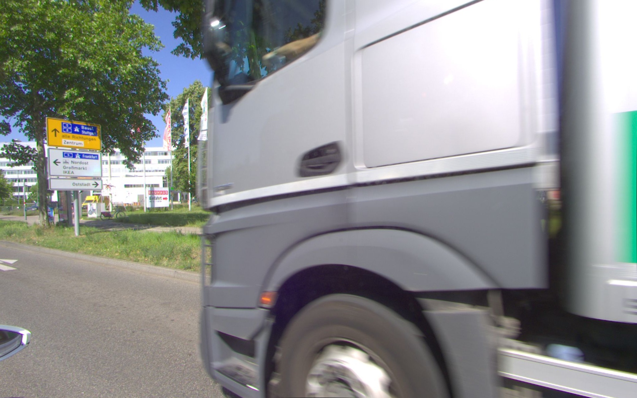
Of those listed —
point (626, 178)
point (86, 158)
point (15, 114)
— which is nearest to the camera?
point (626, 178)

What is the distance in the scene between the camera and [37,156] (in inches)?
643

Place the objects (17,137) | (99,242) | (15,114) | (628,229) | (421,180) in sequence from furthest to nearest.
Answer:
(15,114) > (17,137) > (99,242) > (421,180) > (628,229)

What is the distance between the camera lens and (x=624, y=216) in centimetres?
102

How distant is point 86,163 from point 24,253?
5.11 m

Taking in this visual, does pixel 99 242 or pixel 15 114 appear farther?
pixel 15 114

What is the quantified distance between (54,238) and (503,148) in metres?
16.3

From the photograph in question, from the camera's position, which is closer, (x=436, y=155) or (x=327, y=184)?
(x=436, y=155)

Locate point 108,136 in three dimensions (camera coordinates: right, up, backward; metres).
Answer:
(-12.90, 4.05, -19.96)

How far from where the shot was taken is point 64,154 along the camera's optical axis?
14020 mm

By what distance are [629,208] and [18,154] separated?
70.2 feet

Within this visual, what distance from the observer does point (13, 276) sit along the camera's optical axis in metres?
7.08

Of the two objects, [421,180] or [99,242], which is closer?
[421,180]

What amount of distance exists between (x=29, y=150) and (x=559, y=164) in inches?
850

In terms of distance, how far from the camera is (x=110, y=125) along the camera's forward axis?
1876 centimetres

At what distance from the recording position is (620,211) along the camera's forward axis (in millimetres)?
1031

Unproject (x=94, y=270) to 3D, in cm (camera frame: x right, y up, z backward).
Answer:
(-538, -150, -779)

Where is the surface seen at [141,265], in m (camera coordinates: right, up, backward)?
(-4.22, -1.38, -7.75)

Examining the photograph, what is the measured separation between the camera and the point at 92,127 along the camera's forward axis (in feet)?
48.4

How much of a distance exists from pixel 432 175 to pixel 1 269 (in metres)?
10.3

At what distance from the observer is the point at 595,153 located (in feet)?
3.86

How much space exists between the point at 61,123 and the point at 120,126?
8.25 feet

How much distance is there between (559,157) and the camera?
1.23 m
